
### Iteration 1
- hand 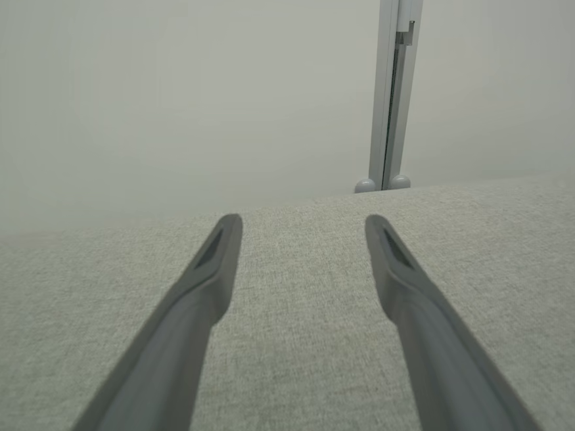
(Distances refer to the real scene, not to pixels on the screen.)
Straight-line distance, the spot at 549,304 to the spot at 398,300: 5 inches.
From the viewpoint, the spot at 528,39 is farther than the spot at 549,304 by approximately 13 inches.
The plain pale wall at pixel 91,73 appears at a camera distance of 18 inches.
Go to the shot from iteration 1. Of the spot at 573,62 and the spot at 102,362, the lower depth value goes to the spot at 102,362.

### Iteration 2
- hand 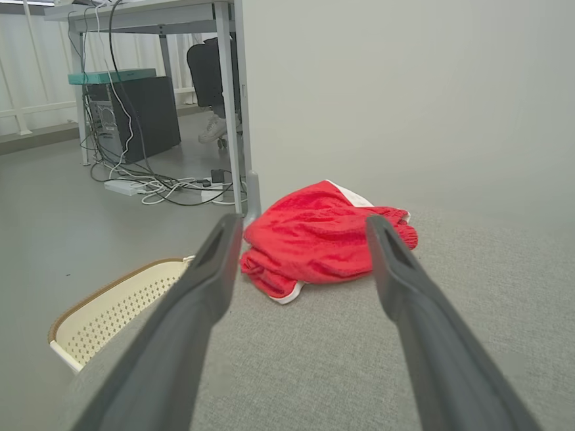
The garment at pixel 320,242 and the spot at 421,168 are 21 inches apart.
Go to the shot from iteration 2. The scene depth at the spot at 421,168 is 30 inches.
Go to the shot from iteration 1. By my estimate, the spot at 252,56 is 18 inches from the camera.
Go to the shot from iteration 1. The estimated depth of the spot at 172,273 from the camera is 8 inches.
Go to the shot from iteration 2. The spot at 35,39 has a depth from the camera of 92 inches.
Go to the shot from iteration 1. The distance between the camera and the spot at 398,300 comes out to 3 inches.
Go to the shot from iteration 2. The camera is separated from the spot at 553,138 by 23 inches.
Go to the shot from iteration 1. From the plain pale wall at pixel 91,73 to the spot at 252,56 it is 9 inches.
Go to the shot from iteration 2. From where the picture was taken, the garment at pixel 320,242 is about 14 inches away.
